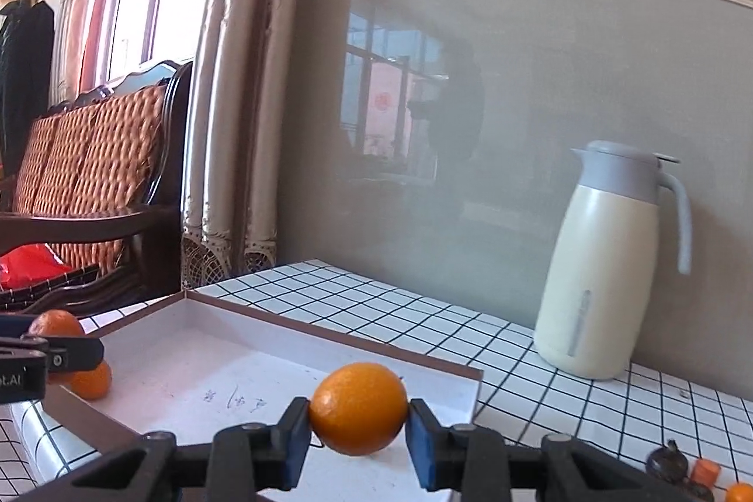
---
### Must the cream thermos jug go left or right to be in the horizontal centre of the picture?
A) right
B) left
B)

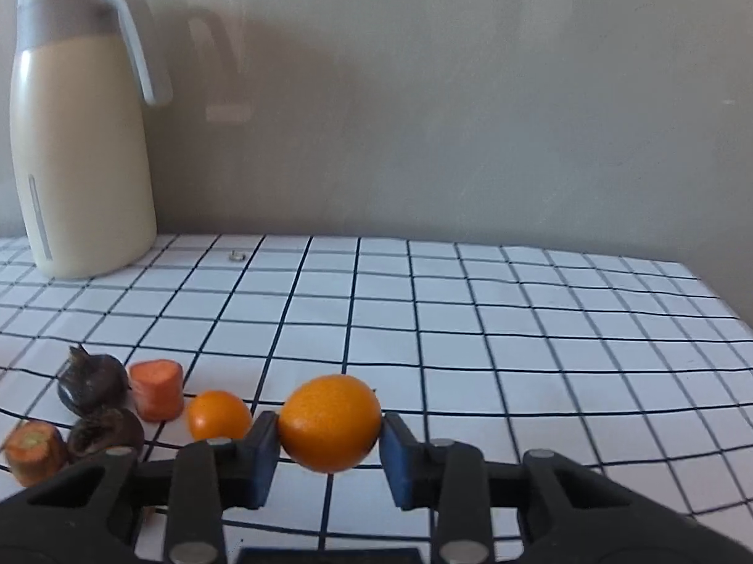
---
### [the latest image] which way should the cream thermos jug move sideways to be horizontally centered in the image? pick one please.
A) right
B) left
A)

